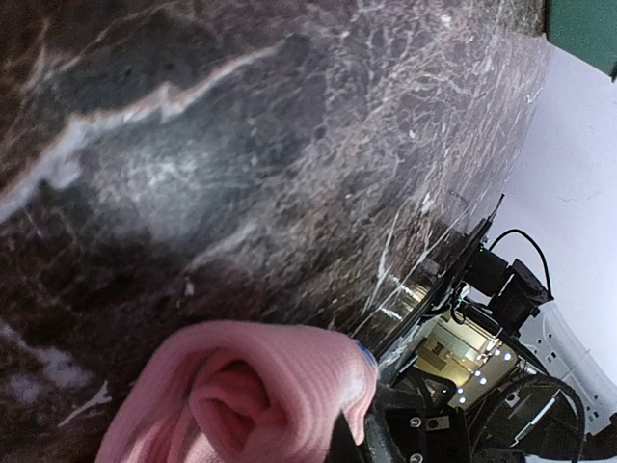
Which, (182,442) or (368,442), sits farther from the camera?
(368,442)

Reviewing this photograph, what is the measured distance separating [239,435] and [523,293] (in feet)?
1.50

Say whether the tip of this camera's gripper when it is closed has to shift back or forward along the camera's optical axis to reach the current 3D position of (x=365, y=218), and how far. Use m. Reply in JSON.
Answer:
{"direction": "forward", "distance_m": 0.020}

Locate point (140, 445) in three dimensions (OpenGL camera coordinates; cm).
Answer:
(-3.9, -5.1, -6.2)

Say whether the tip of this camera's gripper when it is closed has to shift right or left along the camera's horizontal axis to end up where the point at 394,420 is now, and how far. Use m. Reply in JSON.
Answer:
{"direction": "right", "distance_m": 0.044}

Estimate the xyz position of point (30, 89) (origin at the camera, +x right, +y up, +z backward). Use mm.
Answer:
(-30, 16, -26)

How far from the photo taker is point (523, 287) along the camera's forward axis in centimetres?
39.3

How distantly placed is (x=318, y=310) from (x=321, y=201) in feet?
0.18

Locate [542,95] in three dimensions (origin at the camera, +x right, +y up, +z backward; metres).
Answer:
(0.424, 0.239, -0.439)

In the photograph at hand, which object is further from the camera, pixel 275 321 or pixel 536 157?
pixel 536 157

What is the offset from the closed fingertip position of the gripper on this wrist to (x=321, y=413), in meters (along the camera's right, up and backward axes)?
(0.003, 0.011, 0.023)

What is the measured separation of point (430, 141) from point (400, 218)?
3.6 centimetres

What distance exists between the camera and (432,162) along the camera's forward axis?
0.13 meters

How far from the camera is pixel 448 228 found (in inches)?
9.50

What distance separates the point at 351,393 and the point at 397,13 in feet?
0.33

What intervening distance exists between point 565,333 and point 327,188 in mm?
454

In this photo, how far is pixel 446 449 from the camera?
0.483 ft

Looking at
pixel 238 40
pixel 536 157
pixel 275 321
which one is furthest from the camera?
pixel 536 157

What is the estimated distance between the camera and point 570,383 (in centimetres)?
29.3

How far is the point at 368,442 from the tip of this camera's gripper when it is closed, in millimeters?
40

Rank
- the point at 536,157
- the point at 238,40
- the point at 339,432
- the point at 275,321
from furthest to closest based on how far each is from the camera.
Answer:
the point at 536,157
the point at 275,321
the point at 339,432
the point at 238,40

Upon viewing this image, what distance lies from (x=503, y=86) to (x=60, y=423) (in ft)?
0.86

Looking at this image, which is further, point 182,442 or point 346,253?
point 346,253

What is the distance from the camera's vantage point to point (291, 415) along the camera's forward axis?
0.06 meters

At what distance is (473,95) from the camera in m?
0.14

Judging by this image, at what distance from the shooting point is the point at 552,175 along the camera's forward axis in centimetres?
48.7

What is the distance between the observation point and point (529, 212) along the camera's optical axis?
548 millimetres
